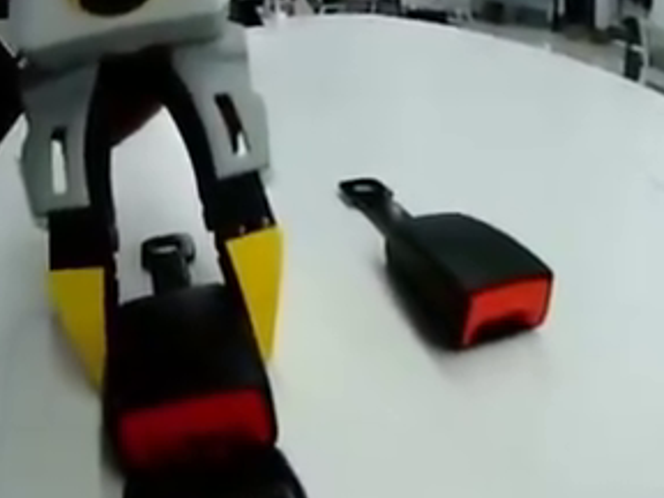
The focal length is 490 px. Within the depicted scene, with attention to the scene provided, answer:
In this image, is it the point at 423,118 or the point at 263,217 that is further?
the point at 423,118

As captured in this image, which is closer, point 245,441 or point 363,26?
point 245,441

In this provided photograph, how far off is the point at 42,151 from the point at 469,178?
0.890 feet

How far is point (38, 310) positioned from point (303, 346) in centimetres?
13.0

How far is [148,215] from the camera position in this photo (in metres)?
0.282

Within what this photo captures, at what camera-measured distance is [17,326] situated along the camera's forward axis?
0.627 ft

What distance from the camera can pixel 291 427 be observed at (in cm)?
15.3

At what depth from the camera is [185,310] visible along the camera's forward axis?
16.2cm

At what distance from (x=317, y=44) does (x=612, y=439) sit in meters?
0.911

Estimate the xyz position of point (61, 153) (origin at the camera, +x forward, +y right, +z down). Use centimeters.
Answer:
(16.5, -10.1, -4.1)

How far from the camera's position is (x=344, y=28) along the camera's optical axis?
1201 mm

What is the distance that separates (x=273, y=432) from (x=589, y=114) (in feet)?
1.993

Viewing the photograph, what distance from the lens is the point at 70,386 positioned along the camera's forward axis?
6.37 inches

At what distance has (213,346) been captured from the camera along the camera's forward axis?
14.4 centimetres

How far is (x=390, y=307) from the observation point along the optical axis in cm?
20.9

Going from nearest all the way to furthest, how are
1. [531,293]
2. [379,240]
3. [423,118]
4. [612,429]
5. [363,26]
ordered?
[612,429] → [531,293] → [379,240] → [423,118] → [363,26]

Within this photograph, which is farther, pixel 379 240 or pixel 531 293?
pixel 379 240

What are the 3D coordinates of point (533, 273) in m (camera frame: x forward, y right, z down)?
(0.183, 0.081, 0.007)

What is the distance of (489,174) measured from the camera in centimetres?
34.6

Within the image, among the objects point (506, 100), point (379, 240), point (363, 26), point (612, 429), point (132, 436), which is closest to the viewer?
point (132, 436)

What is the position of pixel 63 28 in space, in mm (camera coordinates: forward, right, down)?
(133, -83, -78)

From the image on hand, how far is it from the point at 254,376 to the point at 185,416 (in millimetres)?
23

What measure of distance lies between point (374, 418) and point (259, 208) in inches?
3.36
